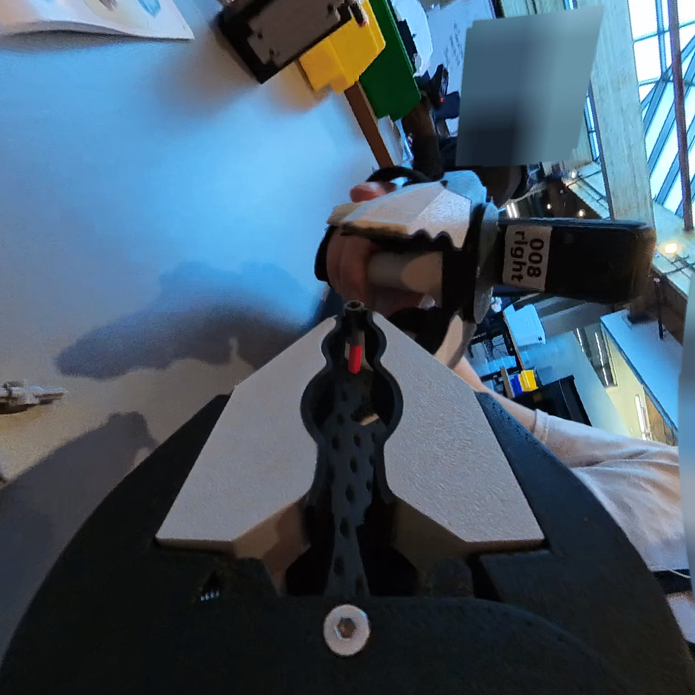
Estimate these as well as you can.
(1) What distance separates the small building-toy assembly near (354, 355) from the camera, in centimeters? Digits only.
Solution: 14.6
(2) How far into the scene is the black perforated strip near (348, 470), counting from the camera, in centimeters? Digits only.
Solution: 25.1
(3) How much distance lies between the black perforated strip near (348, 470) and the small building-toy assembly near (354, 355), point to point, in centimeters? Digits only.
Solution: 12.9
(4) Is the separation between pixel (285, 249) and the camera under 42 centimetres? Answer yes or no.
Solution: yes
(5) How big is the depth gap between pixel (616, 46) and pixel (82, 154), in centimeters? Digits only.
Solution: 473.2
